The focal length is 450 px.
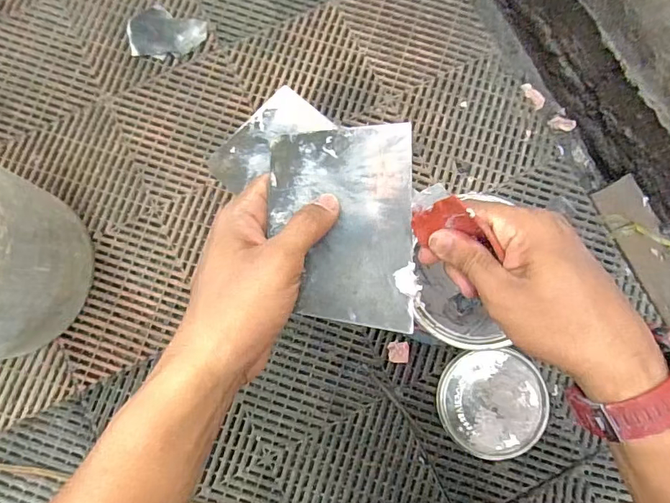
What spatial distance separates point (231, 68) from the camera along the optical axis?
0.73 metres

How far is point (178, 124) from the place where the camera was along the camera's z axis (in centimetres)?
71.9

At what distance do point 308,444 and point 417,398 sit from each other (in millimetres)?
170

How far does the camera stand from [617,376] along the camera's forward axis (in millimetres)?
242

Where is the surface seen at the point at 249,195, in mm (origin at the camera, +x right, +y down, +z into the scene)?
(-55, -36, 289)

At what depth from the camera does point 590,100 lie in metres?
0.87

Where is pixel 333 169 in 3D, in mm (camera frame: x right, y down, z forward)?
(-1, -56, 309)

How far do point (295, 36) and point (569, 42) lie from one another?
1.694 feet

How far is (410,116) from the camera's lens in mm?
715

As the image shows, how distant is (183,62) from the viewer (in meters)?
0.73

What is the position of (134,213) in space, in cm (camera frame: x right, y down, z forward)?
(-30.8, -5.8, 69.5)

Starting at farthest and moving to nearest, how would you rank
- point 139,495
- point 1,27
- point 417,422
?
point 1,27 → point 417,422 → point 139,495

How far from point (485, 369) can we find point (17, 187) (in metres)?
0.65

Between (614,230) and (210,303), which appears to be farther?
(614,230)

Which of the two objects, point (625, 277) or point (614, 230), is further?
point (614, 230)

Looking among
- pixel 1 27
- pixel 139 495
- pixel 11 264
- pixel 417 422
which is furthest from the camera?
pixel 1 27

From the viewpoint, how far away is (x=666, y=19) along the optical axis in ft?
2.10

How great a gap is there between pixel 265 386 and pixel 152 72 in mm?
526

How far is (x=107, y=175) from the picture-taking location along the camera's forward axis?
2.297ft

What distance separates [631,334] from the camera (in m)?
0.24

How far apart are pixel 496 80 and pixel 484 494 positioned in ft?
2.05

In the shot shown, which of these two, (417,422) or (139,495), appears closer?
(139,495)

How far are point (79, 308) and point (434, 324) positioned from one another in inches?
20.45
